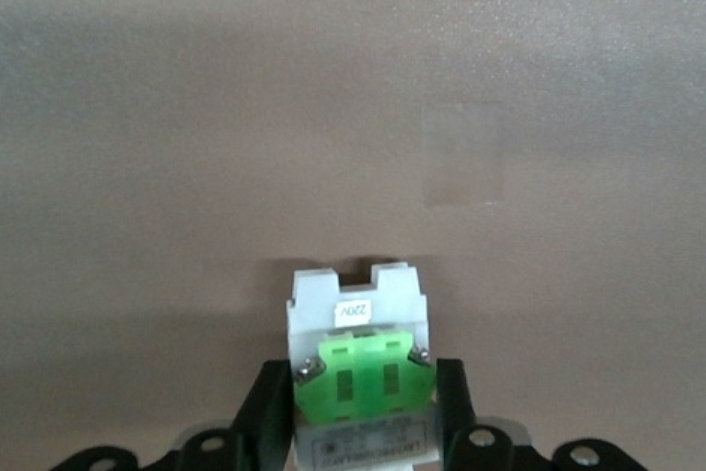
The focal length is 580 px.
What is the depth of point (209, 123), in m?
0.153
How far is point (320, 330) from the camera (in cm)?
15.8
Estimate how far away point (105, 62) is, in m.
0.146
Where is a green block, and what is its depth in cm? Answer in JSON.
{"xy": [370, 377], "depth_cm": 15.6}
